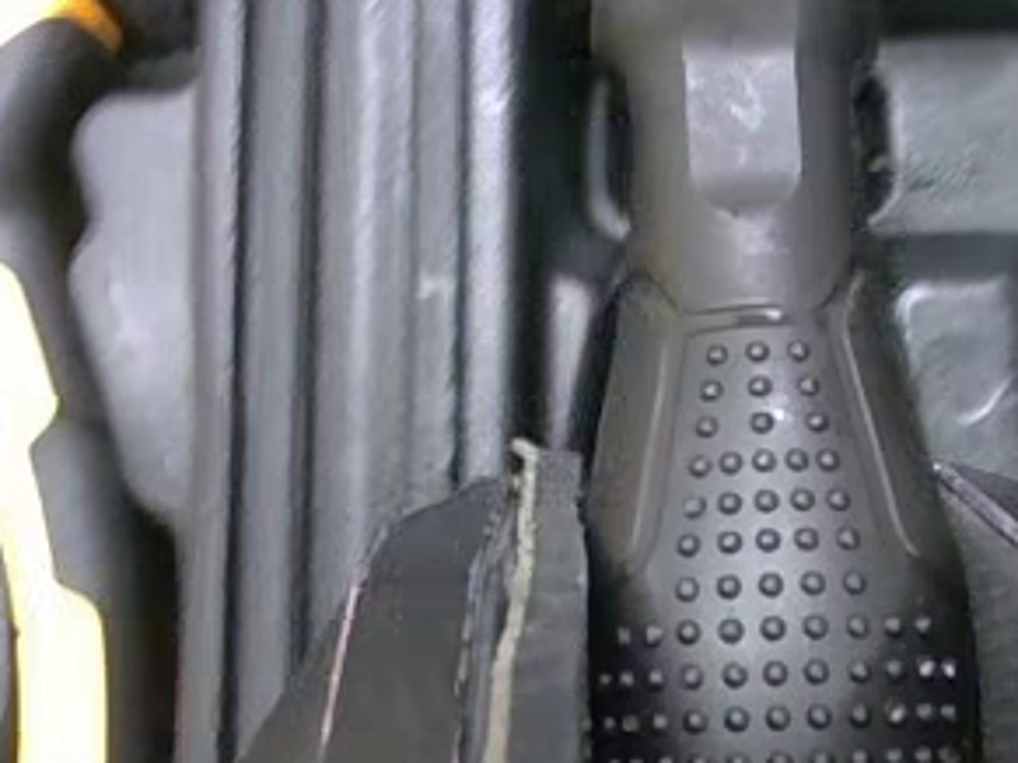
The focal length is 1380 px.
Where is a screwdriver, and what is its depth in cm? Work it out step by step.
Position in the image: (778, 607)
Endpoints: (595, 439), (917, 434)
Apparent size = √((917 - 595)² + (439 - 434)²) = 322 px
Actual size ≈ 1.9 cm
Distance = focal length × actual size / apparent size = 1380 × 1.9 / 322 = 8.1 cm
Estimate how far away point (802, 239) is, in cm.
8.5
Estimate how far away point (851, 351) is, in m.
0.08
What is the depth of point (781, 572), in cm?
7.8
